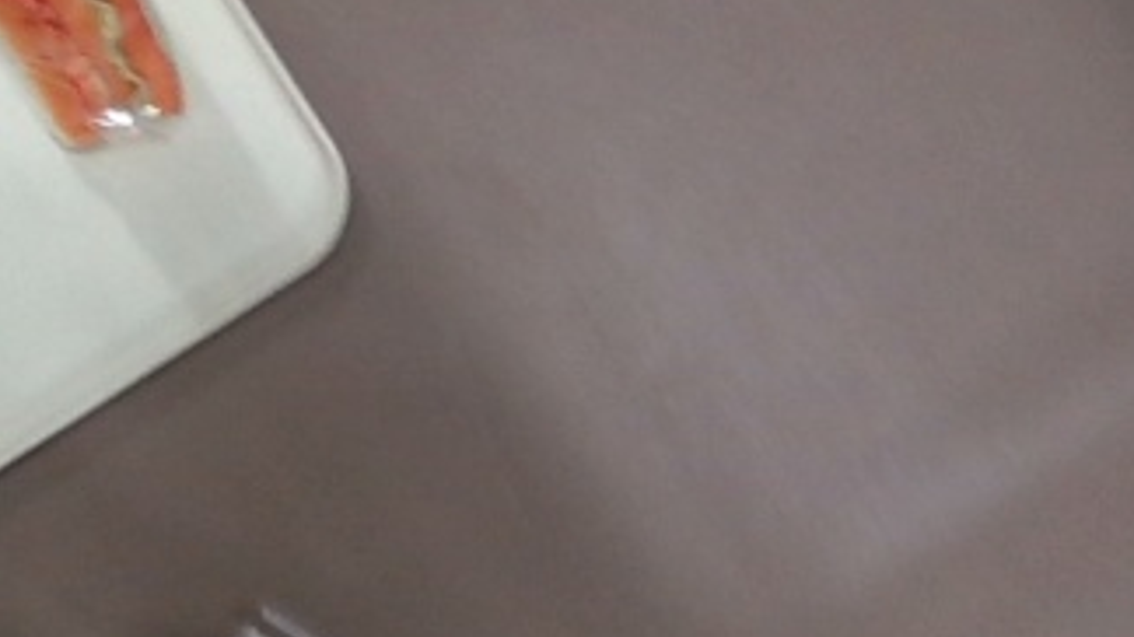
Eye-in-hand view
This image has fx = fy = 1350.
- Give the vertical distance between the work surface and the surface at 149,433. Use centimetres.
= 0.0
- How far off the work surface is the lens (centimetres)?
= 50.9
